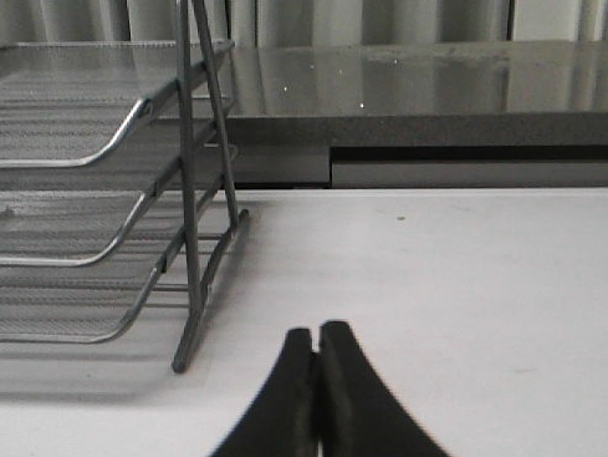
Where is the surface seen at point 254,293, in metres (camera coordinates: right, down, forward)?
(-0.043, 0.056, 0.535)

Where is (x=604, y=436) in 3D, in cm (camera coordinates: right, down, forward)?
(18.0, 12.4, 37.2)

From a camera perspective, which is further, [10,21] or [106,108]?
[10,21]

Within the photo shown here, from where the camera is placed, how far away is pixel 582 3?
120.3cm

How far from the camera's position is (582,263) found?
0.564 m

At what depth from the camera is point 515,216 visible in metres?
0.660

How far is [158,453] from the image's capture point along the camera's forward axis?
37.4 cm

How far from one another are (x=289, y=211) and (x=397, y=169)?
0.144 m

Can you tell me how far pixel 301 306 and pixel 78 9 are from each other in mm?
1135

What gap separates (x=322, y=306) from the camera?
1.685 feet

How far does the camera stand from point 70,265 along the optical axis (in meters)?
0.379

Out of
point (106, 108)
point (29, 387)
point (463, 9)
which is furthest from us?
point (463, 9)

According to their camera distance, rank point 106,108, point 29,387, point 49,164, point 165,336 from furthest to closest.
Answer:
point 106,108 > point 165,336 > point 29,387 > point 49,164

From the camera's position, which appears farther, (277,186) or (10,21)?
(10,21)

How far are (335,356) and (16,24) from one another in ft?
5.030

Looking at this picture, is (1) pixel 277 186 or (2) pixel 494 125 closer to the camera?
(2) pixel 494 125

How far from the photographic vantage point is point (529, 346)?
0.453 metres

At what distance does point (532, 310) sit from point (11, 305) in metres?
0.428

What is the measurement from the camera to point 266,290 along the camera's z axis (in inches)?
21.23

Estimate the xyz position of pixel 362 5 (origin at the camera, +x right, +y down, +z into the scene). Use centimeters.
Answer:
(12.3, -46.8, 127.2)

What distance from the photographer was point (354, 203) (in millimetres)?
704

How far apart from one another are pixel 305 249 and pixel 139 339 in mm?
192

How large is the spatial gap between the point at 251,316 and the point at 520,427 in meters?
0.219
